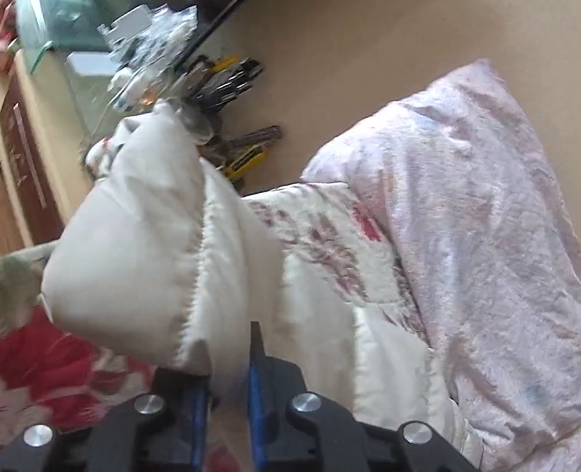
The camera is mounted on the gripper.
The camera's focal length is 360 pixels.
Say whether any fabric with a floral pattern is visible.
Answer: Yes, there is fabric with a floral pattern in view.
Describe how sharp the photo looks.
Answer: The photo looks somewhat soft and blurry, with little fine detail.
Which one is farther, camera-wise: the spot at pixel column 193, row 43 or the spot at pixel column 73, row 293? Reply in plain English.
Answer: The farther one is the spot at pixel column 193, row 43.
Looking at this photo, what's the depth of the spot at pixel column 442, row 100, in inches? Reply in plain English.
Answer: I'd estimate 19.9 inches.
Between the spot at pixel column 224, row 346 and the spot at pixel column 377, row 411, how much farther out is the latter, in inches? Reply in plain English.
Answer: Roughly 5.5 inches.
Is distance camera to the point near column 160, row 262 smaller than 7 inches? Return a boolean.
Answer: True
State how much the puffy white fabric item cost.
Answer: Can't tell from the photo.
